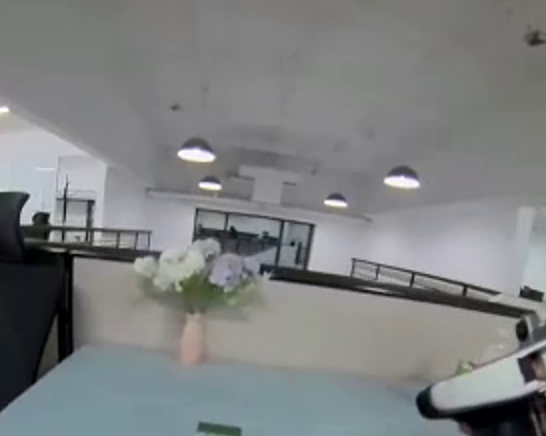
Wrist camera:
How far is pixel column 19, row 235 from where the picture was taken, in metres? Format: JSON

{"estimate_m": 0.55}

Which one is farther, camera-wise: pixel column 49, row 415 or pixel column 339, row 95? Format: JSON

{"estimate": "pixel column 339, row 95"}

Find the difference in distance from the camera, pixel column 313, row 213 versus pixel column 91, row 43. Report lengths in metres. Format: JSON

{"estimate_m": 4.68}

Is pixel column 301, row 369 less than 1 m out from the lens? Format: JSON

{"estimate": true}

how far pixel column 19, row 235 from pixel column 39, row 147
Report lengths in metres. Format: JSON

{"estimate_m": 5.23}

